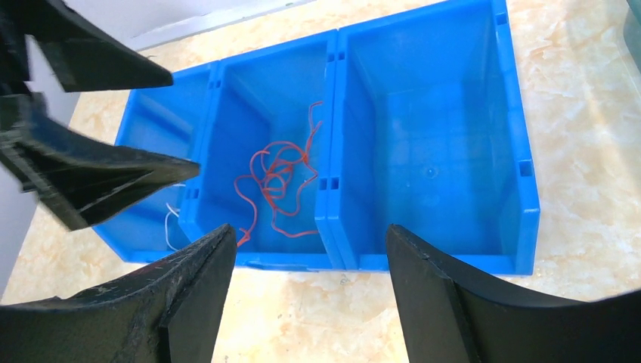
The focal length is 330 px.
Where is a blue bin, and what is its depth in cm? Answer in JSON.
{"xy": [432, 169], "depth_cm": 36.3}
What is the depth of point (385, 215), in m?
0.365
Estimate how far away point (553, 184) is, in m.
0.314
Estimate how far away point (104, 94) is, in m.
0.685
